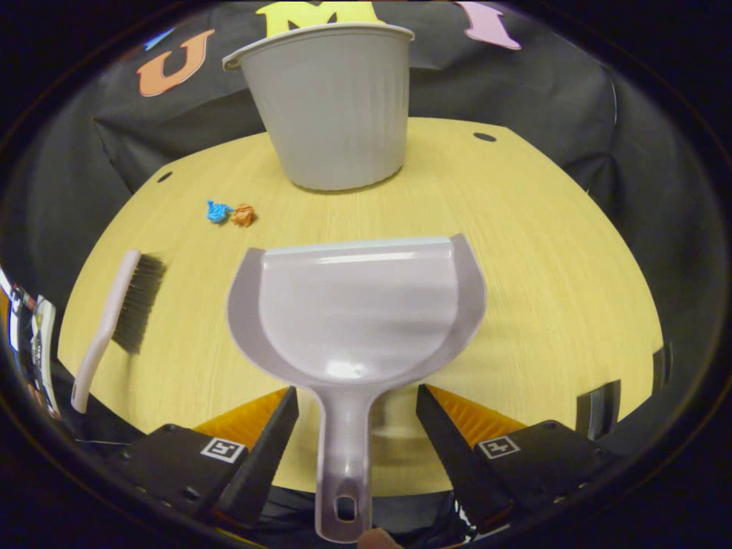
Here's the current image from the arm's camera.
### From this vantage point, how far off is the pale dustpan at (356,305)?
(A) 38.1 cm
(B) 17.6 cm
(B) 17.6 cm

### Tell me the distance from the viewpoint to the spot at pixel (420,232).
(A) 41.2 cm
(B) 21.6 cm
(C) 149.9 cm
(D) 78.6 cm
(B) 21.6 cm

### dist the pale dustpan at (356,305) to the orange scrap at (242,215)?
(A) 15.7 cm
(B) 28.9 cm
(A) 15.7 cm

